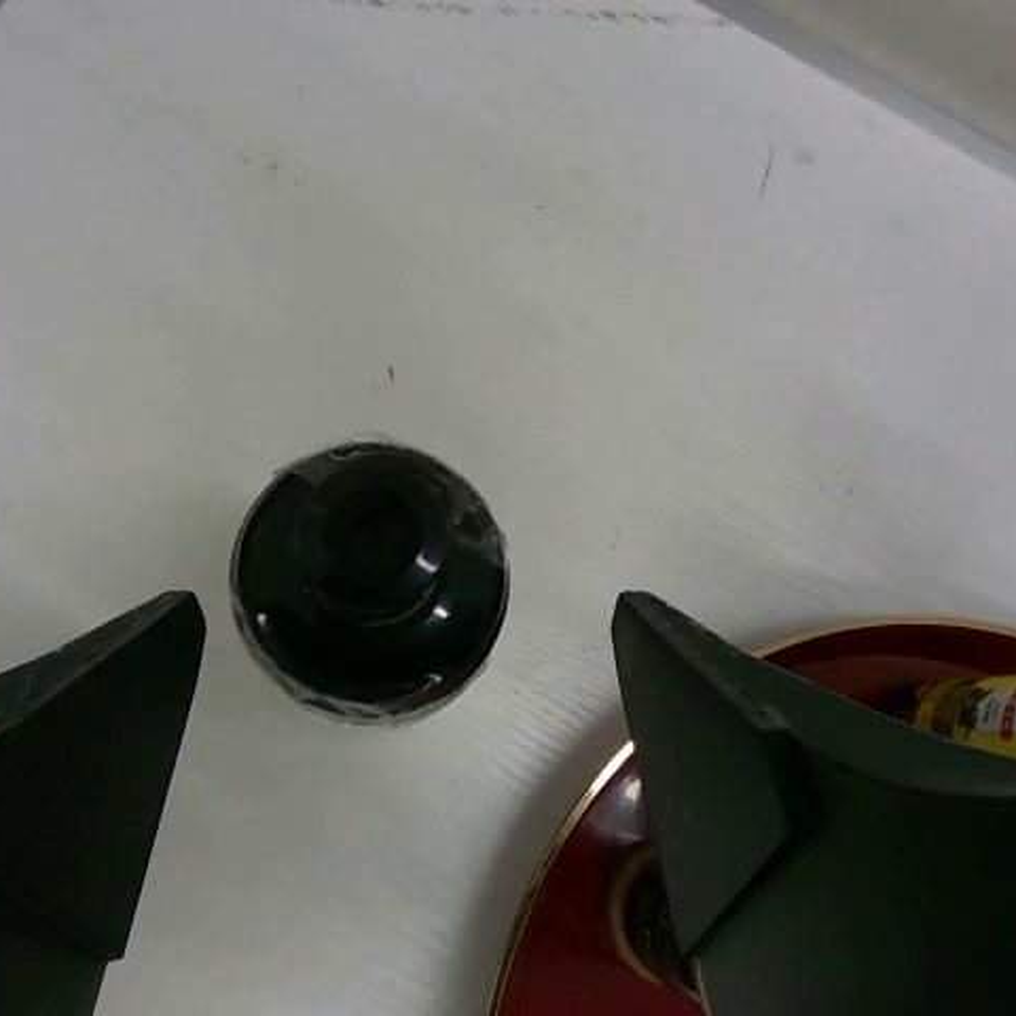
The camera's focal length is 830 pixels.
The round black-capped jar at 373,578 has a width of 6cm.
